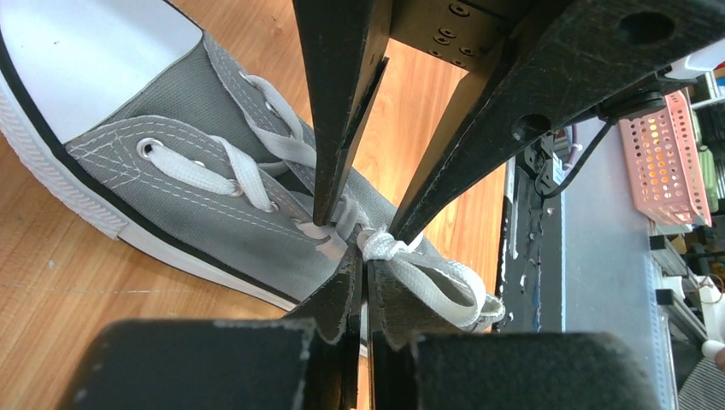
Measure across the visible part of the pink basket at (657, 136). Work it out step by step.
True span ≈ 13.5 cm
Opposite edges: (628, 170), (697, 157)
Apparent span = √((697 − 628)² + (170 − 157)²) = 70 px
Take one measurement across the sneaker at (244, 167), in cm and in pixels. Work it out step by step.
True span ≈ 8.2 cm
Opposite edges: (167, 263), (291, 109)
Apparent span = √((291 − 167)² + (263 − 109)²) = 198 px
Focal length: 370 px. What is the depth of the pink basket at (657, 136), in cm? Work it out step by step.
Depth = focal length × true span / apparent span = 370 × 13.5 / 70 = 71.4 cm
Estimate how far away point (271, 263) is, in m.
0.17
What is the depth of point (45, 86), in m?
0.12
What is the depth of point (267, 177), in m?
0.15
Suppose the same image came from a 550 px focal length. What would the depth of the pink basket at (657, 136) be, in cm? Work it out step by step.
Depth = focal length × true span / apparent span = 550 × 13.5 / 70 = 106.1 cm
